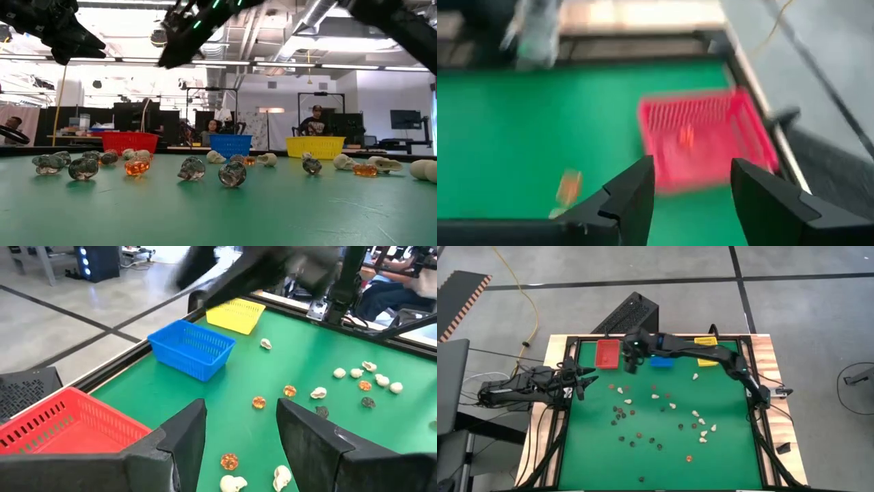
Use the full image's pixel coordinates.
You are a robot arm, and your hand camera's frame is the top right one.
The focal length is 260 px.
Where along the depth axis is the red bin at (703, 139), counting from the camera?
A. 29.4 inches
B. 14.7 inches
B
Is the spot at (769, 93) more remote from the camera than the spot at (740, 161)?
A. No
B. Yes
B
How far is the red bin at (703, 139) located from the spot at (668, 173)?
A. 1.5 inches
B. 3.0 inches
C. 6.1 inches
B
So how far away from us is the spot at (746, 132) in this picture?
A. 25.1 inches
B. 13.5 inches
B
What's the depth of the spot at (581, 157) in this frame?
A. 46.2 inches
B. 13.2 inches
C. 24.7 inches
D. 86.4 inches
B
